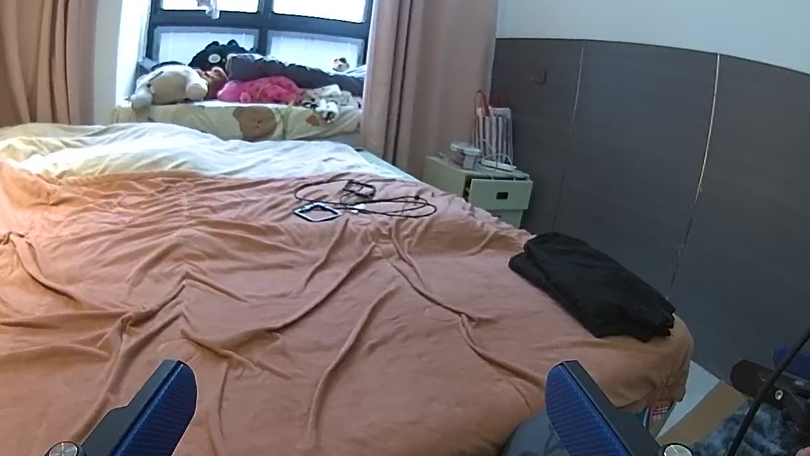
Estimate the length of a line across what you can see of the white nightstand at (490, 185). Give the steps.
True size ≈ 51.9 cm
Endpoints: (430, 156), (527, 203)
Size in the image = √((527 - 430)² + (203 - 156)²) = 108 px
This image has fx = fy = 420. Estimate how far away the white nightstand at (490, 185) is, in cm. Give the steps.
Depth = focal length · true size / size in the image = 420 · 51.9 / 108 = 201.8 cm
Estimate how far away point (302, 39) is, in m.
2.627
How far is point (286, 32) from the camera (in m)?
2.572
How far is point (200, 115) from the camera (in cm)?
173.5
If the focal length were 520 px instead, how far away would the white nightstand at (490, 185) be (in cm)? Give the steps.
Depth = focal length · true size / size in the image = 520 · 51.9 / 108 = 249.9 cm
